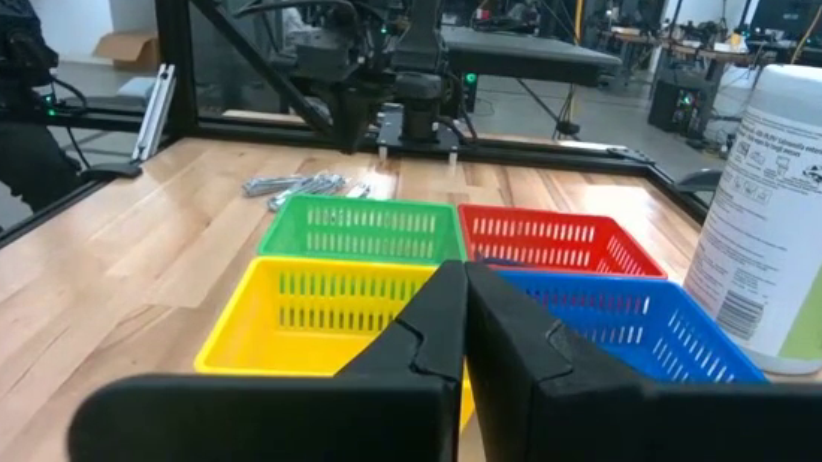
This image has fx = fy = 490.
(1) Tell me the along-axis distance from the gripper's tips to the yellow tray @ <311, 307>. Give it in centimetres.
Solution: 19.7cm
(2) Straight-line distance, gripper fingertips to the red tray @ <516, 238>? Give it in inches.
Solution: 14.1in
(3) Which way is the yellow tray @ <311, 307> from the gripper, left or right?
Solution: Left
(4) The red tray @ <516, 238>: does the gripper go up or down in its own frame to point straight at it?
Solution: Down
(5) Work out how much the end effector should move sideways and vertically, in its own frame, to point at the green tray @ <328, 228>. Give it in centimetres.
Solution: Left by 10.0cm; down by 12.8cm
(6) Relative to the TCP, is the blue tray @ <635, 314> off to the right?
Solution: Yes
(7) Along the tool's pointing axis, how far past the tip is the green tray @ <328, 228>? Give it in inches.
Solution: 12.2in
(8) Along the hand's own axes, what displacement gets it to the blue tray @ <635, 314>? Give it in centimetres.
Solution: Right by 14.6cm; down by 15.2cm; forward by 20.9cm
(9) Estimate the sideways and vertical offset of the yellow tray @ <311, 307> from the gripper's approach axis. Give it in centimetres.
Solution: Left by 9.1cm; down by 13.8cm
